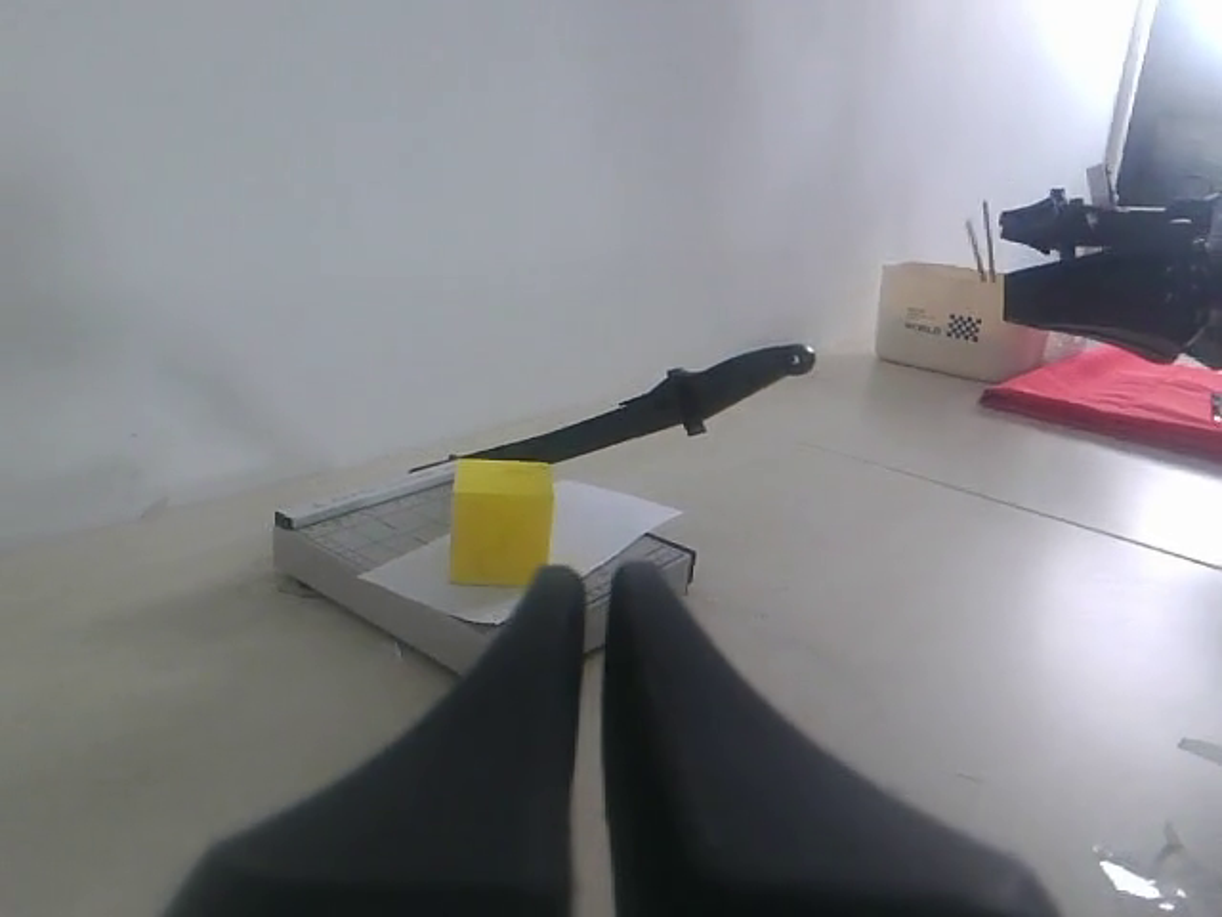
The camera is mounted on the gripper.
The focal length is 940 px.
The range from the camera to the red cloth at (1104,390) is 1332 millimeters.
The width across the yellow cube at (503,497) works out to 60 millimeters.
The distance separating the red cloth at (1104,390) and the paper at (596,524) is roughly 974 millimeters.
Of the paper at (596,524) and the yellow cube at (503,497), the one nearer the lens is the yellow cube.
